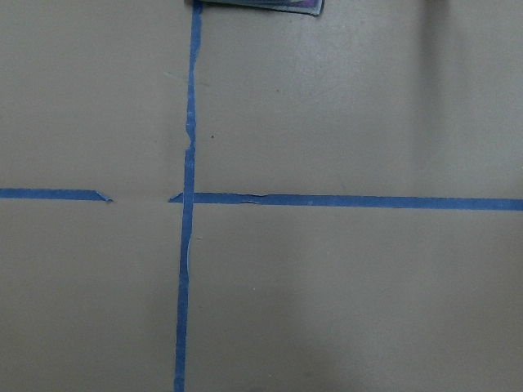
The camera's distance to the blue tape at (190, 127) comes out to 35.6 centimetres.
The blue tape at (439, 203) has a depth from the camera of 33.5 centimetres.
